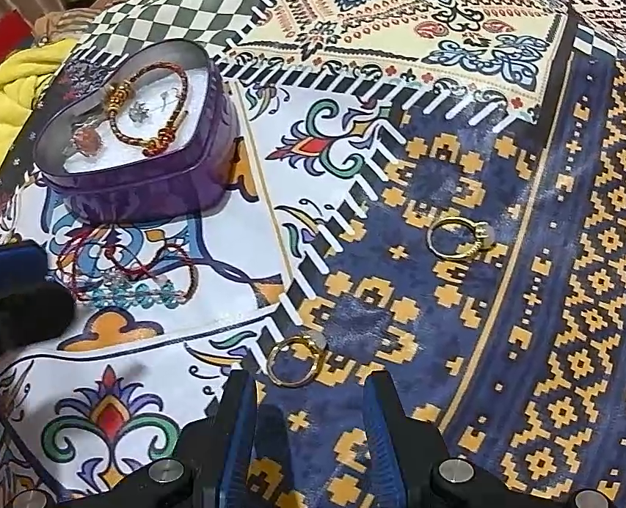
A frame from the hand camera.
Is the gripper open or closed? It is open.
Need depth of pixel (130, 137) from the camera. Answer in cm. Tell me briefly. 19.6 centimetres or so.
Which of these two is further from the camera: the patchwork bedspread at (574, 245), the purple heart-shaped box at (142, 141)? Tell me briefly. The purple heart-shaped box is further away.
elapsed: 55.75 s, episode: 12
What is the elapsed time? 55.75 s
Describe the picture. Two gold-colored rings, a beaded bracelet and a purple tin holding more jewelry sit on a patchwork-patterned cloth, with gripper fingers at the bottom edge.
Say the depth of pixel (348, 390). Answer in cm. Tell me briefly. I'd estimate 13.6 centimetres.
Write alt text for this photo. A gripper reaches over a colorful patterned cloth with jewelry laid out on it.
